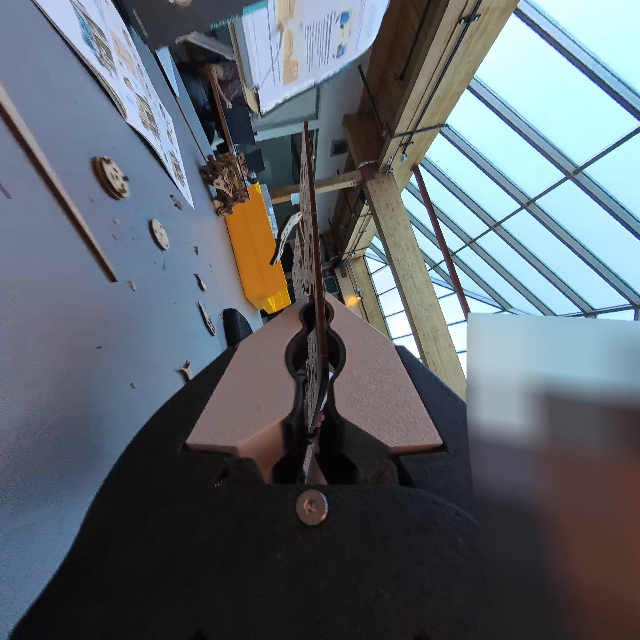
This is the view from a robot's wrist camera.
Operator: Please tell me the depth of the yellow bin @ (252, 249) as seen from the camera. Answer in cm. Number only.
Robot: 64.3
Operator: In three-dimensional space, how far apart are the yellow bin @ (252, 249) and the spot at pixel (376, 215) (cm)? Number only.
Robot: 480.2
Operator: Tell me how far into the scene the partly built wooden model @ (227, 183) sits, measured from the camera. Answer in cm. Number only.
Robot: 52.5
